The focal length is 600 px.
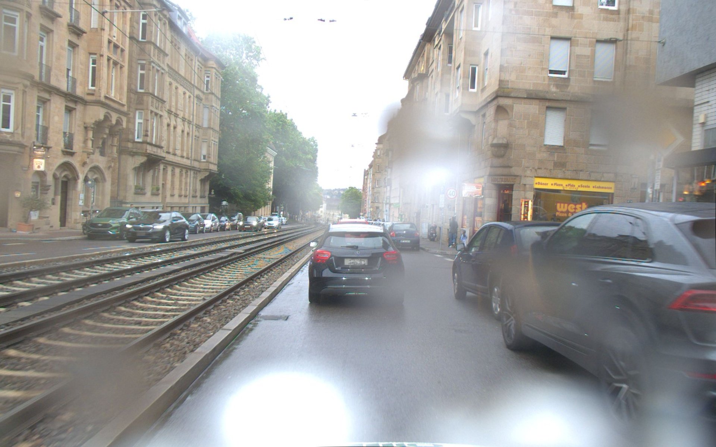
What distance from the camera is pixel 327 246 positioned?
10.4 meters

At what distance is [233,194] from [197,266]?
54739 millimetres

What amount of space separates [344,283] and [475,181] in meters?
24.3

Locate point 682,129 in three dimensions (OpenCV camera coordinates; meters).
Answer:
(4.91, -1.32, 9.26)

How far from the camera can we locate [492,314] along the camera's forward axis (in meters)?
9.80

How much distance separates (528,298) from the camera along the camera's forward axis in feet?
22.5

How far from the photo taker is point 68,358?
6.44m

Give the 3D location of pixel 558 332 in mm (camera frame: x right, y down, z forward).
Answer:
(1903, 1051, 5874)

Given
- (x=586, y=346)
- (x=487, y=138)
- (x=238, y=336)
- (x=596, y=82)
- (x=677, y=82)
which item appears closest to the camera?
(x=586, y=346)

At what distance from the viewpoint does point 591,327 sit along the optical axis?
5140mm

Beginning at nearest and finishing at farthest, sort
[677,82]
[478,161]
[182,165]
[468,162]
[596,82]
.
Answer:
[677,82]
[596,82]
[478,161]
[468,162]
[182,165]

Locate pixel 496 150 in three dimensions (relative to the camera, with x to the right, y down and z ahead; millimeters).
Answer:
(6391, -3191, 28936)

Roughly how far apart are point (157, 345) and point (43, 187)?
2931 centimetres

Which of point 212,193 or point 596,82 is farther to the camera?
point 212,193

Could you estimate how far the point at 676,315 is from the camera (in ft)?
12.8

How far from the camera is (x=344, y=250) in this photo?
34.3 ft

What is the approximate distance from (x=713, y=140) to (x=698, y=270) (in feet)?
31.6

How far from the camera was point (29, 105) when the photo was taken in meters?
29.7

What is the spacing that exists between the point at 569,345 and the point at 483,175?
26.8 m

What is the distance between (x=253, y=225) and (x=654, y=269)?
54.0m

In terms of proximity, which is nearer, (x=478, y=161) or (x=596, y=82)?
(x=596, y=82)

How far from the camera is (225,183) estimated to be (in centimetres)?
7057

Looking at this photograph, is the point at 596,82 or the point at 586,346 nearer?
the point at 586,346
